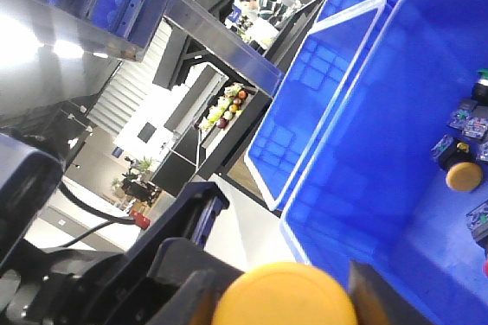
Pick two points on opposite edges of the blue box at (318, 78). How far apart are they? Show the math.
Actual span ≈ 33.6 cm
Edges: (259, 187), (359, 4)
Span in pixels = √((359 - 259)² + (187 - 4)²) = 209 px
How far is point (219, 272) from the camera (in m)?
0.173
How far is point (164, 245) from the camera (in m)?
0.182
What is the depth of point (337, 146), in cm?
52.8
